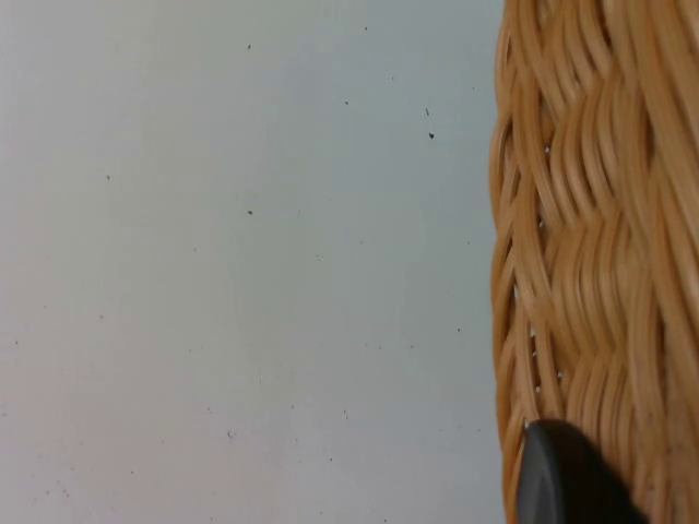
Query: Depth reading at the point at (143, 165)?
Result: Along the camera's viewing axis, the point at (143, 165) is 24.8 centimeters out.
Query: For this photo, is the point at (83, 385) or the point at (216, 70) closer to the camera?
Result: Of the point at (83, 385) and the point at (216, 70), nearest the camera position is the point at (83, 385).
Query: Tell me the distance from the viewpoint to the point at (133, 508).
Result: From the viewpoint of this photo, the point at (133, 508) is 23.1 centimeters away.
